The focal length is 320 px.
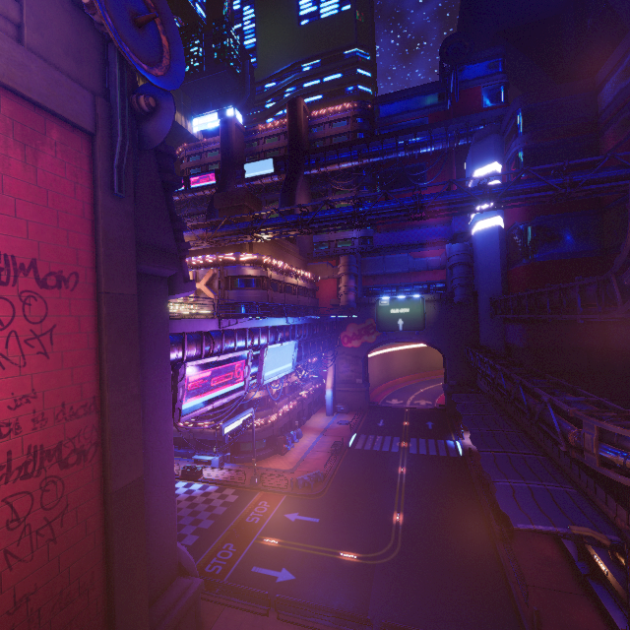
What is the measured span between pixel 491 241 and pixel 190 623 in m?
49.3

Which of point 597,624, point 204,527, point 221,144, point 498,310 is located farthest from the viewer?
point 221,144

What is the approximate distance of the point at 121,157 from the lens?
1046 centimetres

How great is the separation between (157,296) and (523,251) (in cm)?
4060

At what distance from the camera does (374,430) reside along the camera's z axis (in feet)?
143

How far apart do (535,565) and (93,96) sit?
3132cm

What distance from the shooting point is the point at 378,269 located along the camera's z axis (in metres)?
52.9

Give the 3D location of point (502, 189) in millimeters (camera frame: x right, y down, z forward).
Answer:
(13897, -9301, 23344)

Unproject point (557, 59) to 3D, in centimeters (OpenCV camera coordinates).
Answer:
(4595, -4838, 5966)

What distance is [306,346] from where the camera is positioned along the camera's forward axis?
3834 centimetres

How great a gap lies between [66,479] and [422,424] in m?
43.9

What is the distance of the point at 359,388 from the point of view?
5169 centimetres

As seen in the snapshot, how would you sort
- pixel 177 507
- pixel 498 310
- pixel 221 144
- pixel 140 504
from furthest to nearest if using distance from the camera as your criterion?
pixel 221 144 → pixel 498 310 → pixel 177 507 → pixel 140 504

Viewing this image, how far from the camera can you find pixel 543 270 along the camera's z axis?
36406 millimetres

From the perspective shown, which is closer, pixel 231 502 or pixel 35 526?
pixel 35 526

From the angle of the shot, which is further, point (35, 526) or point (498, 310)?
point (498, 310)

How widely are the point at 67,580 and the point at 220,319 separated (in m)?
12.8

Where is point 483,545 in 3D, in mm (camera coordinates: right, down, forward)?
(11330, 15492, 21141)

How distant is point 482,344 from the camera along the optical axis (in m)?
45.9

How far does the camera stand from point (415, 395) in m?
61.7

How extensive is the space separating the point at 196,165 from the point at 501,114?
62132 millimetres

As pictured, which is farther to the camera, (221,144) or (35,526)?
(221,144)

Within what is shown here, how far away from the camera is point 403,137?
54688mm
